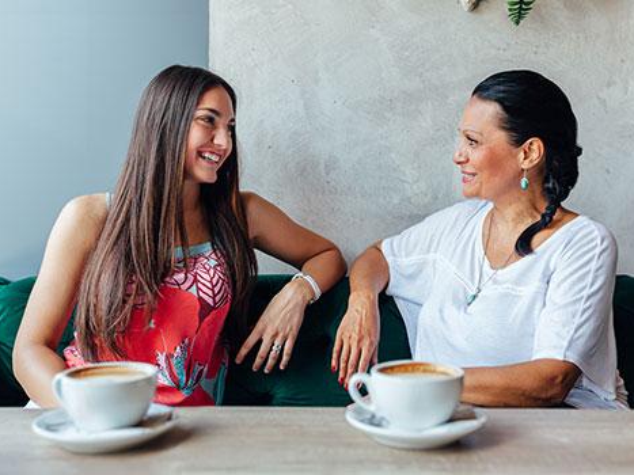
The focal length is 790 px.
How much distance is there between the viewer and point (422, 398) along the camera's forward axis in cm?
84

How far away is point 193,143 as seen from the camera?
5.18ft

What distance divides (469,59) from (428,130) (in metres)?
0.21

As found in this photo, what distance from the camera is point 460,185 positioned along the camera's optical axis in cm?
201

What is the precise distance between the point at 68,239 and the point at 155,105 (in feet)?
1.05

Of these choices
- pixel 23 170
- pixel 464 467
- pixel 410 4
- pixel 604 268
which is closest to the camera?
pixel 464 467

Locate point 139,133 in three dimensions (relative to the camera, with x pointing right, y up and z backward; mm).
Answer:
(-363, 212, -1594)

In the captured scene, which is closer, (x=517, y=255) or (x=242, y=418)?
(x=242, y=418)

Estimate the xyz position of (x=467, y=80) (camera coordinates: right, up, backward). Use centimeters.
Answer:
(38, 39, -199)

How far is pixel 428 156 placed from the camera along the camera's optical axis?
200cm

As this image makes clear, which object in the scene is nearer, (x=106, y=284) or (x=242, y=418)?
(x=242, y=418)

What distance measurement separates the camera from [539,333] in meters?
1.45

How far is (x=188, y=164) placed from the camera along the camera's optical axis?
62.9 inches

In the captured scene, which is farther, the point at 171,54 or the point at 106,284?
the point at 171,54

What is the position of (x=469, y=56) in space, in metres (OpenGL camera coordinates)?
(0.38, 0.45, -1.98)

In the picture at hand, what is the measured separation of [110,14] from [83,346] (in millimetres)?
1305

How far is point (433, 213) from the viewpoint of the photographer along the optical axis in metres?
1.95

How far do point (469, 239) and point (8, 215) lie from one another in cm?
144

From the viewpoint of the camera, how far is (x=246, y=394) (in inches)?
66.5

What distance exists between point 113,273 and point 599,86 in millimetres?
1301

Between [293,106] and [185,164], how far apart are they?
458mm

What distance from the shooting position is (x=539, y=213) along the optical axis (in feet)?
5.32

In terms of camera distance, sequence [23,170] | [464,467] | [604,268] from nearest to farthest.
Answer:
1. [464,467]
2. [604,268]
3. [23,170]
